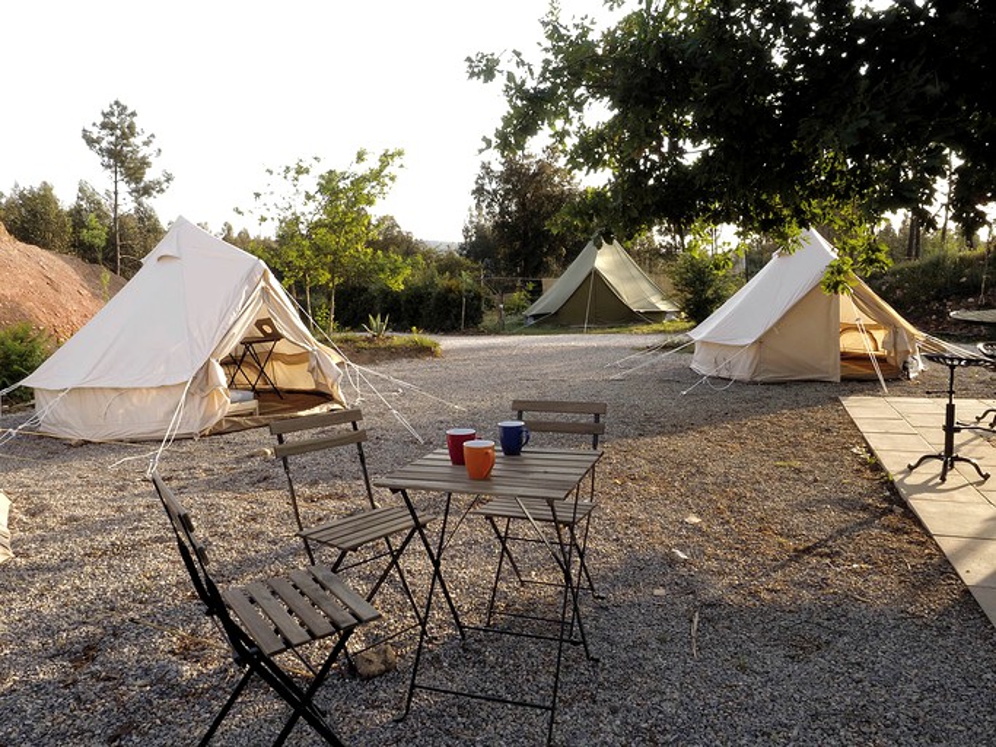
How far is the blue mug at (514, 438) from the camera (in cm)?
310.4
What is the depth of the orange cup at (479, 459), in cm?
273.6
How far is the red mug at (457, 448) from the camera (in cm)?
295.5
